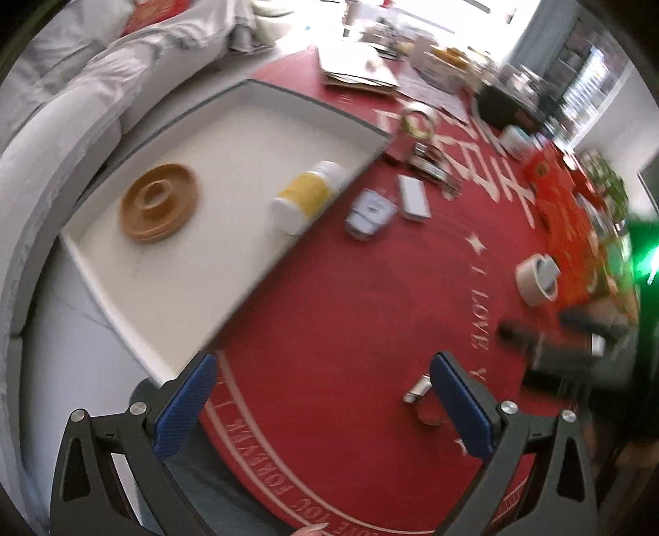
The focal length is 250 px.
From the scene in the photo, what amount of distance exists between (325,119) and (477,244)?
21.0cm

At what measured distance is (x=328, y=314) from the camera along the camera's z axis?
178mm

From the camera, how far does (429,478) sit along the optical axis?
0.462 ft

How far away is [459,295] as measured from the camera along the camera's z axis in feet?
0.659

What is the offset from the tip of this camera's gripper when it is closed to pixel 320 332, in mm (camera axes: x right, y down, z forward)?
(-2, 1, 43)

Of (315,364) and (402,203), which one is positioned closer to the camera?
(315,364)

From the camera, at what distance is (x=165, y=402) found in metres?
0.065

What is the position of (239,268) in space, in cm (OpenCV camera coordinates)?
(-6.1, -1.0, 17.9)

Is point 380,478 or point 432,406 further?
point 432,406

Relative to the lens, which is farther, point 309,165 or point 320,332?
point 309,165

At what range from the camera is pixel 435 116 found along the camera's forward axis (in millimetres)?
241

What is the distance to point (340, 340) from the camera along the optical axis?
17.3 cm

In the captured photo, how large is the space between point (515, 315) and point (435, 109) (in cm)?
35.8

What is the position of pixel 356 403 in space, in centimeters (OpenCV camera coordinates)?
(2.3, 8.3, 15.9)

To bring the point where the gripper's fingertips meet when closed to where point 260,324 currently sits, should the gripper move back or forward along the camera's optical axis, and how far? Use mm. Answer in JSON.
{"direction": "forward", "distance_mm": 38}

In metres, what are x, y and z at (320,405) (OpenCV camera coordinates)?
(-0.002, 0.083, 0.155)

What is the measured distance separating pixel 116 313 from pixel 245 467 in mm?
148

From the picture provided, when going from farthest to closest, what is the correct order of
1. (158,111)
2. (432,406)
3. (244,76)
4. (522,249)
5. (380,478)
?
(244,76)
(158,111)
(522,249)
(432,406)
(380,478)

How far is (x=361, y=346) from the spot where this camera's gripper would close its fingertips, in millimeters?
52

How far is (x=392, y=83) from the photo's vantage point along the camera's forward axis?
0.999 feet

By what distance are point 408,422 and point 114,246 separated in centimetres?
28.4

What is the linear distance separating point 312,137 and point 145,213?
0.602 feet

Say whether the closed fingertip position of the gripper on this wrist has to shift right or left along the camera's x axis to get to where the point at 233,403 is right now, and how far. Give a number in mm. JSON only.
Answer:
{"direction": "left", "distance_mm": 60}

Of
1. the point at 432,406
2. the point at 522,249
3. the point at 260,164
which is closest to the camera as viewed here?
the point at 432,406

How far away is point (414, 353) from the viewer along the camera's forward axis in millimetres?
177

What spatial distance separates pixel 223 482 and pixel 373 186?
28.1 centimetres

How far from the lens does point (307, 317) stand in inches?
6.92
